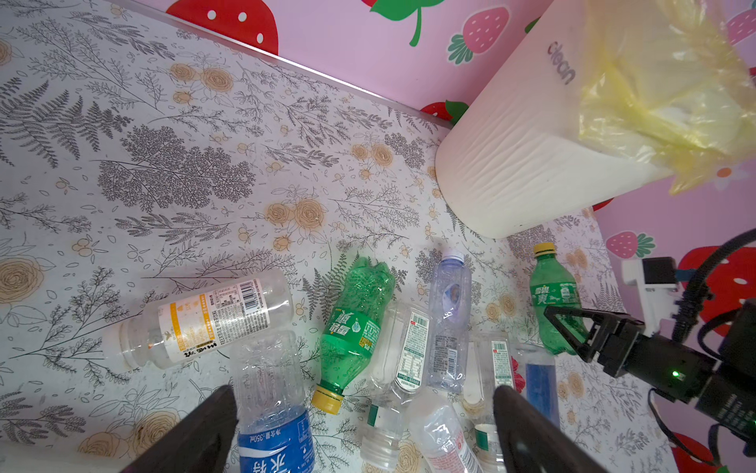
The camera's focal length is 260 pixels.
How far back from the lens is the blue label at (277,450)? 22.2 cm from the camera.
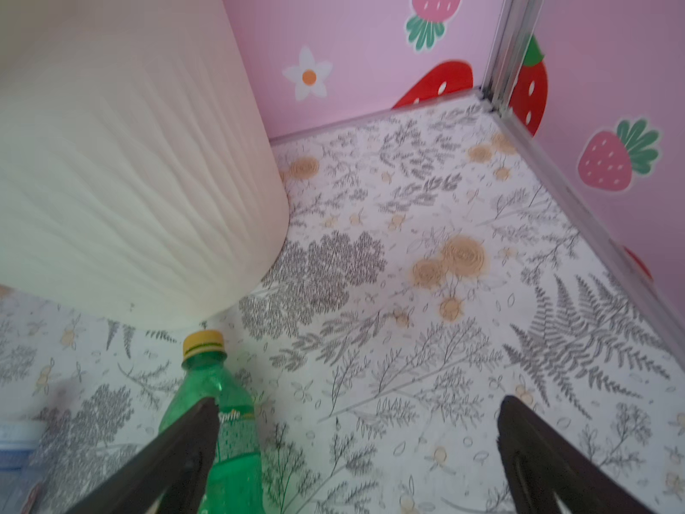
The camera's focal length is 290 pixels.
How far back from the lens is the green bottle at (233,495)? 17.3 cm from the camera.
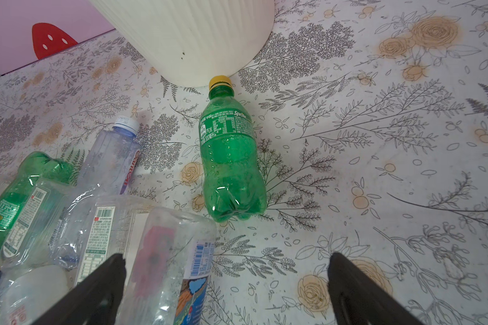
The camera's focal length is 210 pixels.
How far back from the lens is the green bottle at (233,183)? 18.5 cm from the camera.
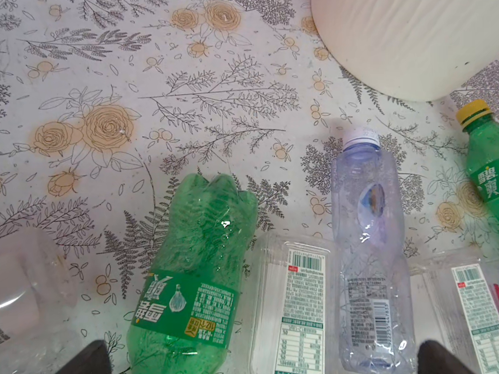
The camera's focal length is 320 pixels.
How far back from the lens is the yellow cap at (475,109)? 33.3 cm from the camera.
